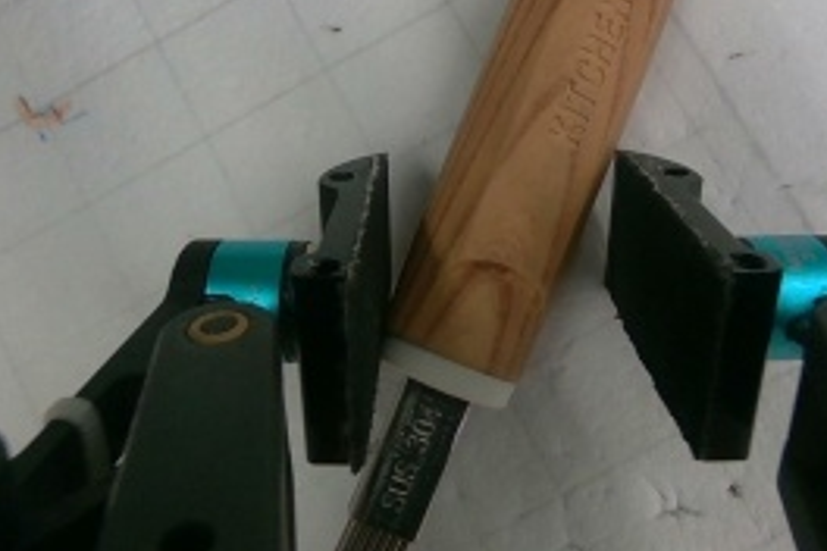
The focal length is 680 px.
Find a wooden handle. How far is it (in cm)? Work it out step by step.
Position in the image: (587, 17)
Edges: (494, 50), (630, 105)
Size in the image = √((630 − 494)² + (105 − 50)²) = 147 px
Physical size ≈ 2.0 cm
Distance = focal length × physical size / size in the image = 680 × 2.0 / 147 = 9.3 cm
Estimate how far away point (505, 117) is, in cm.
9.2
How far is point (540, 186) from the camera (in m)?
0.089
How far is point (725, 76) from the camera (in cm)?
10.9
